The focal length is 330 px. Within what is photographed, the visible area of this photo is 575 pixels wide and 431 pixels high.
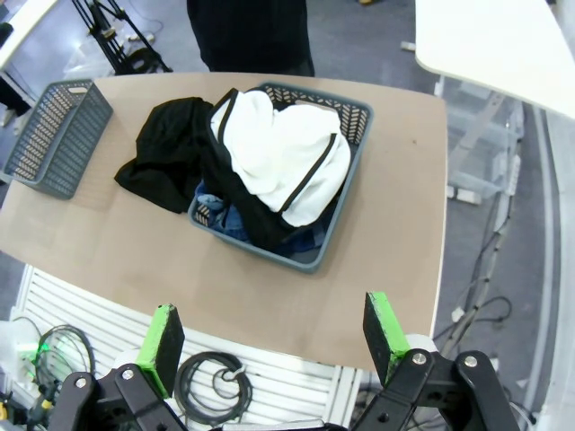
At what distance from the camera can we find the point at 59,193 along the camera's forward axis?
66.3 centimetres

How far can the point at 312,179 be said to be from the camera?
1.574 feet

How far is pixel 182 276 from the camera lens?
60.5 cm

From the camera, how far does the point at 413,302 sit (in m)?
0.538

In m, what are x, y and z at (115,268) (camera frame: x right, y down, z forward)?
(-0.367, 0.096, 0.628)

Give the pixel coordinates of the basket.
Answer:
(346, 193)

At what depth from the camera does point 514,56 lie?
702 millimetres

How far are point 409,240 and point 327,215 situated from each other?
0.522 ft

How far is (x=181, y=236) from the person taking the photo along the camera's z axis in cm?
63.1

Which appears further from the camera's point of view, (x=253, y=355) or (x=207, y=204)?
(x=253, y=355)

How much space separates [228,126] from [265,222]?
158 millimetres

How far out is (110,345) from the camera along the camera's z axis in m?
0.716

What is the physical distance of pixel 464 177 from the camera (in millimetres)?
1431

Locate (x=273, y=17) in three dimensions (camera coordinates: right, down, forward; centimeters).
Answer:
(-3.6, -51.7, 71.1)

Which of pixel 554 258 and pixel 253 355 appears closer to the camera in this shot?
pixel 253 355

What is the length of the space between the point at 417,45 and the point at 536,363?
1524mm

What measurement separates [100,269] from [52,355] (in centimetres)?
39.4

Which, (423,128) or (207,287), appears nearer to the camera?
(207,287)
